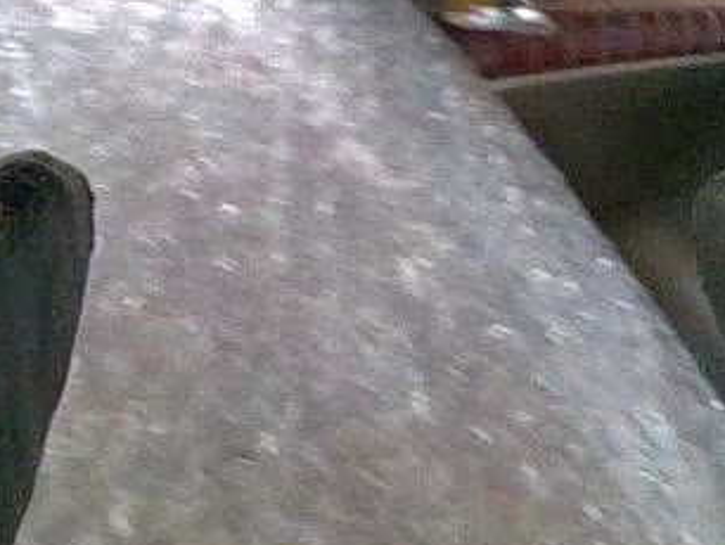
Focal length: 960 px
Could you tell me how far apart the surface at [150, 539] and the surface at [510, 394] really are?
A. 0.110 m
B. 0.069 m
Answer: B. 0.069 m
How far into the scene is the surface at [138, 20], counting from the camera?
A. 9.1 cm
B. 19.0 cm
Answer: B. 19.0 cm
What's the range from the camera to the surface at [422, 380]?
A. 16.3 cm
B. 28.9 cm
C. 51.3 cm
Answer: A. 16.3 cm
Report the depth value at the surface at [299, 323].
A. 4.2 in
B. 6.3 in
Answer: B. 6.3 in
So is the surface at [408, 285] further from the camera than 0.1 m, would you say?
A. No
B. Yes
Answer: B. Yes
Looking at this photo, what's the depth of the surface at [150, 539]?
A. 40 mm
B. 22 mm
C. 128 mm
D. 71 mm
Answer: C. 128 mm
